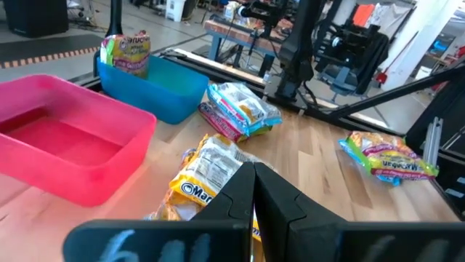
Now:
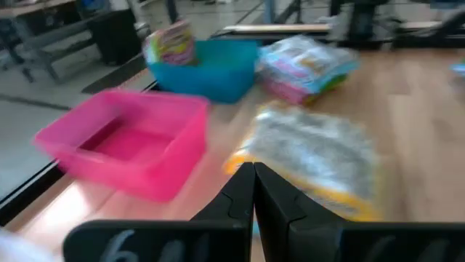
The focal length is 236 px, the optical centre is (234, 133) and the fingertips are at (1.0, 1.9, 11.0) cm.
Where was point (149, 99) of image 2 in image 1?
[93, 98]
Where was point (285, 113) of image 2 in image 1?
[226, 147]
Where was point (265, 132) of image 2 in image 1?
[209, 160]
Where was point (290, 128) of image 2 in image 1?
[230, 161]
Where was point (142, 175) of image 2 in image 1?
[83, 176]
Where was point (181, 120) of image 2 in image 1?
[127, 128]
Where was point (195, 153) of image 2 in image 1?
[135, 165]
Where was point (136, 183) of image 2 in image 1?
[70, 182]
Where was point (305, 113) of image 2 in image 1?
[240, 150]
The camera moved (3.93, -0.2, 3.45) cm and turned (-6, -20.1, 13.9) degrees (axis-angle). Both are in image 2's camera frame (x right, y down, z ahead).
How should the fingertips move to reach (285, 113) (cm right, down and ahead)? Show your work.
In image 1: (226, 147)
Lens distortion: small
With the camera's turn undone = (226, 147) rotated by (6, 20.1, -13.9) degrees = (311, 113)
Shift in x = 311 − 285 = 26 px
Pixels from centre = 311 − 234 = 77 px
Depth = (focal length × move right − pixels from centre × move ahead) / shift = (236 × 3.93 − 77 × 3.45) / 26 = (927.48 − 265.65) / 26 = 661.83 / 26 = 25.5 cm
Right of the camera = (x − centre x) × depth / focal length = (285 − 234) × 25.5 / 236 = 5.5 cm
Down from the camera = (y − centre y) × depth / focal length = (113 − 133) × 25.5 / 236 = -2.2 cm
Offset = (right, down, depth) − fingertips = (5.5, -2.2, 25.5) − (1.0, 1.9, 11.0) = (4.5, -4.1, 14.5) cm
Between the fingers? no
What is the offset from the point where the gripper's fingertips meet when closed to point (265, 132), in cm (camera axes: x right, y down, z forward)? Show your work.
In image 1: (209, 160)
Lens distortion: small
With the camera's turn undone = (209, 160) rotated by (6, 20.1, -13.9) degrees = (297, 131)
Shift in x = 297 − 265 = 32 px
Pixels from centre = 297 − 234 = 63 px
Depth = (focal length × move right − pixels from centre × move ahead) / shift = (236 × 3.93 − 63 × 3.45) / 32 = (927.48 − 217.35) / 32 = 710.13 / 32 = 22.2 cm
Right of the camera = (x − centre x) × depth / focal length = (265 − 234) × 22.2 / 236 = 2.9 cm
Down from the camera = (y − centre y) × depth / focal length = (132 − 133) × 22.2 / 236 = -0.1 cm
Offset = (right, down, depth) − fingertips = (2.9, -0.1, 22.2) − (1.0, 1.9, 11.0) = (1.9, -2.0, 11.2) cm
Between the fingers? no
